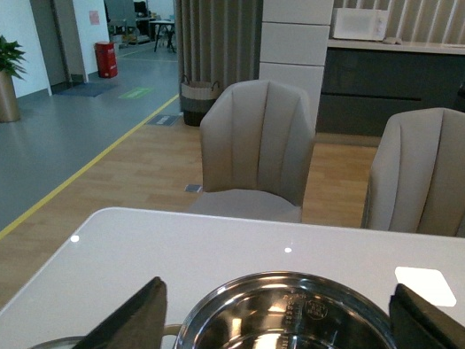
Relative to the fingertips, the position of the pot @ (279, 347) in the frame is lower.
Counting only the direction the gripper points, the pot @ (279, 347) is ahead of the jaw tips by 0.22 metres.
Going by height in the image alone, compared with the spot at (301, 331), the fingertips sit higher.
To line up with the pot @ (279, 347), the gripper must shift right.
